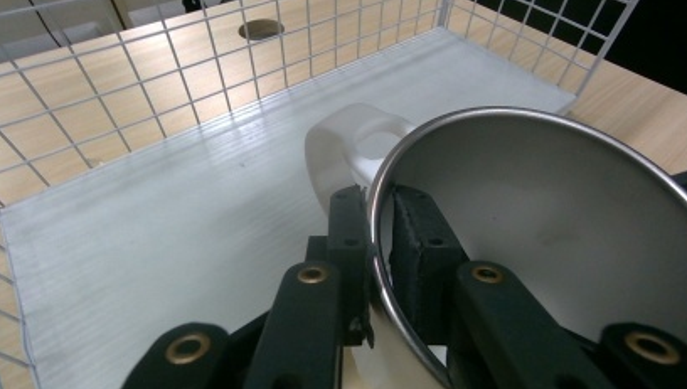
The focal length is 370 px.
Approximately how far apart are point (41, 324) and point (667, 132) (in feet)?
1.46

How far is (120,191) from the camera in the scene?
226 millimetres

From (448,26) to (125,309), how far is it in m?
0.40

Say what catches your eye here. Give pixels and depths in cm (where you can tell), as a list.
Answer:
- white floor panel (194,219): 21.3 cm
- white handle (351,143)

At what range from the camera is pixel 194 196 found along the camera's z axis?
22.5cm

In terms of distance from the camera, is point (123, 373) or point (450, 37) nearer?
point (123, 373)

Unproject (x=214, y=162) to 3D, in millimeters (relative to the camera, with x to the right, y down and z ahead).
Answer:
(-86, -21, 244)

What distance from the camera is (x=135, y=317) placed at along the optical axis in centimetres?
17.6

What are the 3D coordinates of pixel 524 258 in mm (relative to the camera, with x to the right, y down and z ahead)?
(78, 28, 158)

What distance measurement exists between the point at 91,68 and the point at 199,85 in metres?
0.11

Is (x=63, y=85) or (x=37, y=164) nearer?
(x=37, y=164)

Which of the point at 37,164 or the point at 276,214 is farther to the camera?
the point at 37,164

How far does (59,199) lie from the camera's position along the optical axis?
0.22m

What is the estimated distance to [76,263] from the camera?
0.636 ft

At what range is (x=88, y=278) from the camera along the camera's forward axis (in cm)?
18.8

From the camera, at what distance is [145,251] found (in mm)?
199

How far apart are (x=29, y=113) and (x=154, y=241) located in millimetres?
197

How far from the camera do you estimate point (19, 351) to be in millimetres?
178
